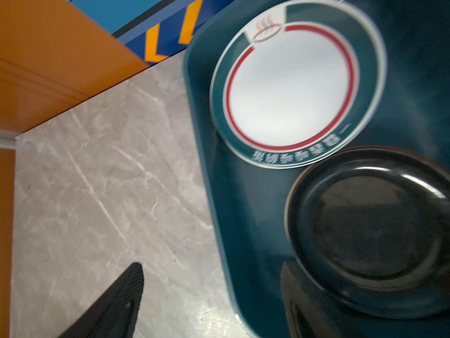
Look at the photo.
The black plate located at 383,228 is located 8 inches from the end effector's fingertips.
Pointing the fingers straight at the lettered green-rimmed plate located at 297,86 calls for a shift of 4 inches right and 3 inches up.
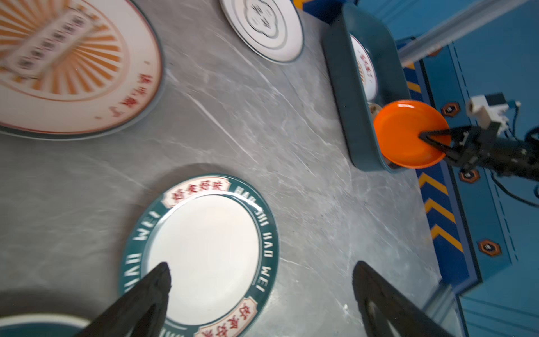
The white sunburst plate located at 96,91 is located 9 inches from the end effector's fingertips.
